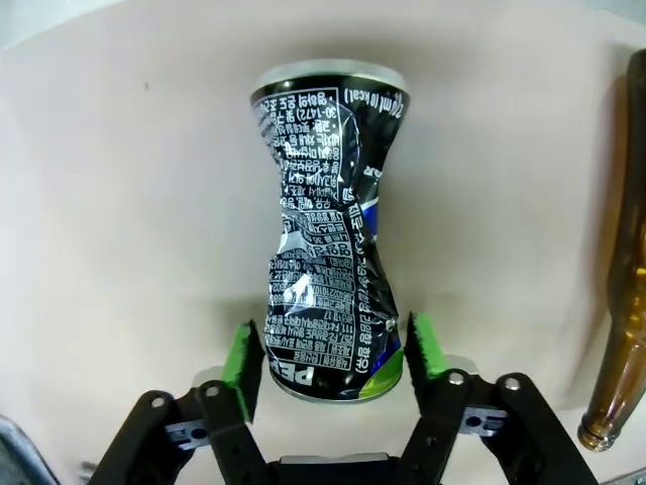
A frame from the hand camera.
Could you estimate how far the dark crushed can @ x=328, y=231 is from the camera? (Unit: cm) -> Roughly 10.6 centimeters
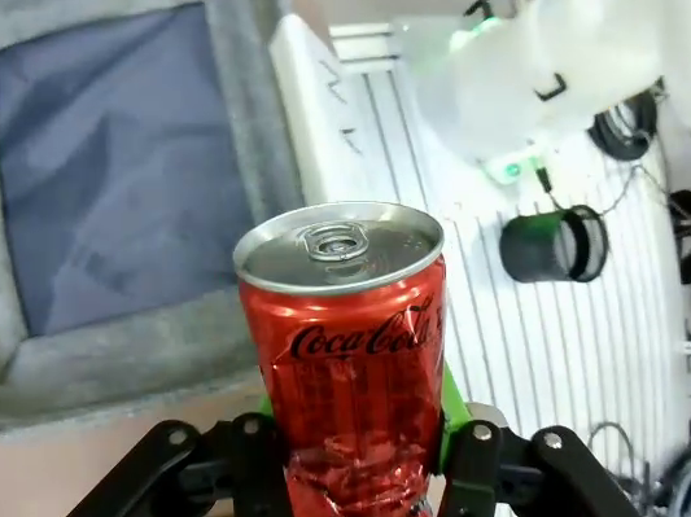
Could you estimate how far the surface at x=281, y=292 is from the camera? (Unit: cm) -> Roughly 9.5 centimeters
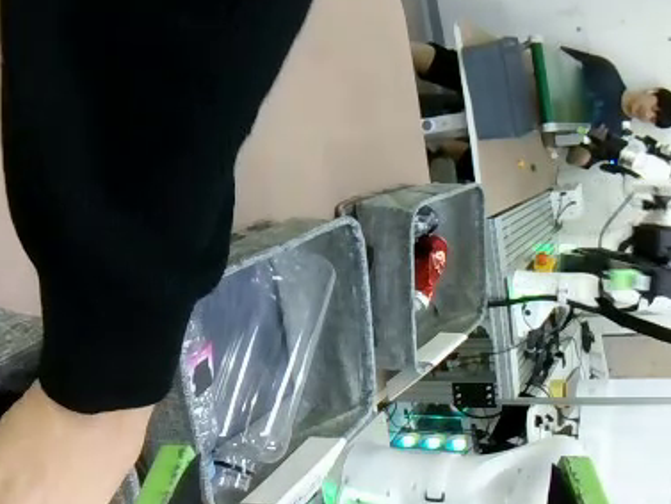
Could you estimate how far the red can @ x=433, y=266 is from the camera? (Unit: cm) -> Roughly 92.8 centimeters
